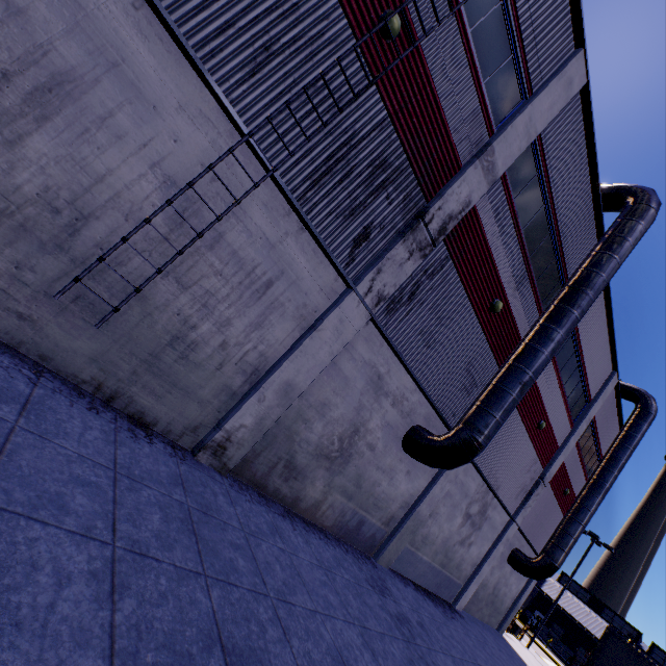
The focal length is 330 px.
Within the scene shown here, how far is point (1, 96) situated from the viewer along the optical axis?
4234mm

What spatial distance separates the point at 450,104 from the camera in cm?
791

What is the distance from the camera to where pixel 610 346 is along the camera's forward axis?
1730cm

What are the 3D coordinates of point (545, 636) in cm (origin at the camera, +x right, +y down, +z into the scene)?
(3185, 4540, 4984)

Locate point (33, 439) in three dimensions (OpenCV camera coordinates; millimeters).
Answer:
(-3362, 1199, 3742)

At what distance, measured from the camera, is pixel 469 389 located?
1163 cm

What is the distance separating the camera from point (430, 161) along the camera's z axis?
8.05m

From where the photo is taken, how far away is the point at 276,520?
24.0ft

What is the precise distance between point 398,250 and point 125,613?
755 centimetres

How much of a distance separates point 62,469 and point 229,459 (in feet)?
12.2

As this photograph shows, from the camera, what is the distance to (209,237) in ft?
19.5

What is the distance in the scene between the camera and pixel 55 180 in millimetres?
4707

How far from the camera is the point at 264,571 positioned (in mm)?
5211

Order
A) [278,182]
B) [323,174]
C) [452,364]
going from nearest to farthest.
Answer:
[278,182] < [323,174] < [452,364]

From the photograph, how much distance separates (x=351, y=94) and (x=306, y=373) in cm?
580

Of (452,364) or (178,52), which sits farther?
(452,364)

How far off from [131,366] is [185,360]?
88cm

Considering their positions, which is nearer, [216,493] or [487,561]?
[216,493]

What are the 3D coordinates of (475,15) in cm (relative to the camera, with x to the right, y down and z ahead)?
(330, -740, 775)

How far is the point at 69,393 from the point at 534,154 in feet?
42.8

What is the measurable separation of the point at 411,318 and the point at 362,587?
22.3 feet

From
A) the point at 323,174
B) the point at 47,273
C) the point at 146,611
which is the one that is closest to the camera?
the point at 146,611

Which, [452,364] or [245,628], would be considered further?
[452,364]
